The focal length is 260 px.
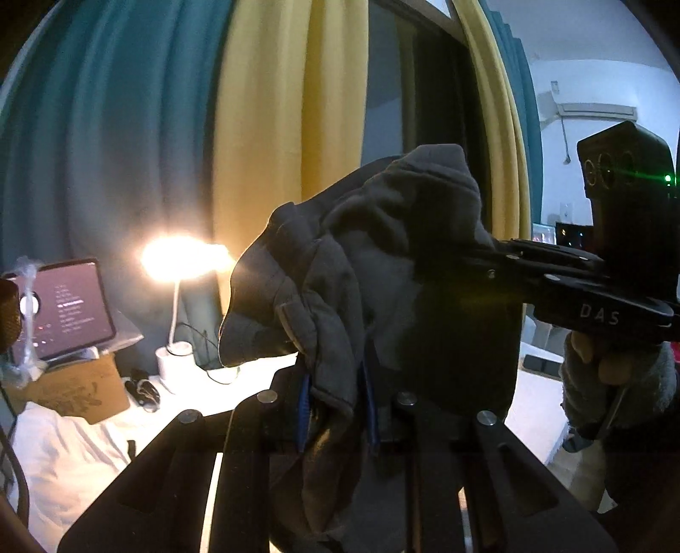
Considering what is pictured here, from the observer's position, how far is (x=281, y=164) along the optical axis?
475 millimetres

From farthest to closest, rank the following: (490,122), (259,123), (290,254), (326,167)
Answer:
(490,122) > (326,167) > (259,123) > (290,254)

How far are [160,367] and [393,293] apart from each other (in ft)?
1.73

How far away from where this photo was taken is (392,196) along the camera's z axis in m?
0.12

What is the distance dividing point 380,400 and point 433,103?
1.42 meters

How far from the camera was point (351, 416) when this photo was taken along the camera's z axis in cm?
8.7

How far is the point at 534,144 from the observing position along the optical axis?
3.716 ft

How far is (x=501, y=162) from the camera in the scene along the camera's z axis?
791 mm

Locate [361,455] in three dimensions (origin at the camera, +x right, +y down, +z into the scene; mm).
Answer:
(9, 68, 86)

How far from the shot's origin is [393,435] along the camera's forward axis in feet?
0.22

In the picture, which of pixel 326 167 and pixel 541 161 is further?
pixel 541 161

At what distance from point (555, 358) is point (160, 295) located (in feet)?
3.19

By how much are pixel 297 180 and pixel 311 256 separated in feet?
1.70

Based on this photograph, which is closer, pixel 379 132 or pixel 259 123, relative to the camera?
pixel 259 123

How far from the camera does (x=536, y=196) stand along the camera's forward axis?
4.146ft

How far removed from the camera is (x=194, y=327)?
1.655 feet

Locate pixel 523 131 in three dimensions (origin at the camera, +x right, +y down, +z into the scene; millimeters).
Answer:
(1040, -843, 1017)
